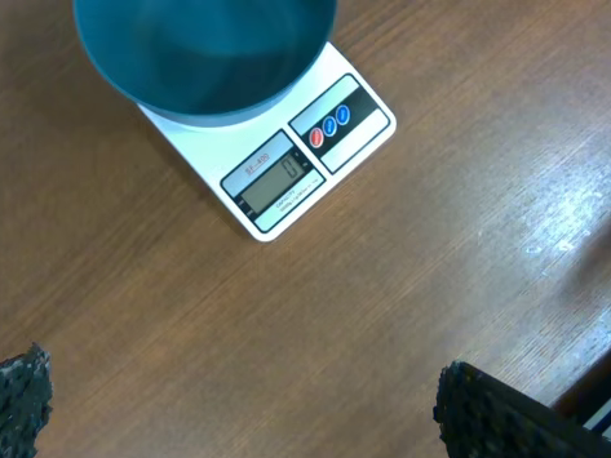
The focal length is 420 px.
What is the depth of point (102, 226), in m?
0.351
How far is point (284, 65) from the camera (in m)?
0.317
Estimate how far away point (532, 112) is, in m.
0.359
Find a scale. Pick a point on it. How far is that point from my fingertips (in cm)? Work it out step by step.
Where the fingertips would meet: at (247, 381), depth ≈ 9.5 cm
Scale: at (271, 160), depth ≈ 33.5 cm
Ahead = object depth - fingertip depth = 33.5 - 9.5 = 24.0 cm
Right of the fingertips ≈ 1.7 cm
Down from the fingertips ≈ -9.1 cm
Total distance = sqrt(ahead^2 + right^2 + down^2) = sqrt(24.0^2 + 1.7^2 + (-9.1)^2) = 25.7 cm
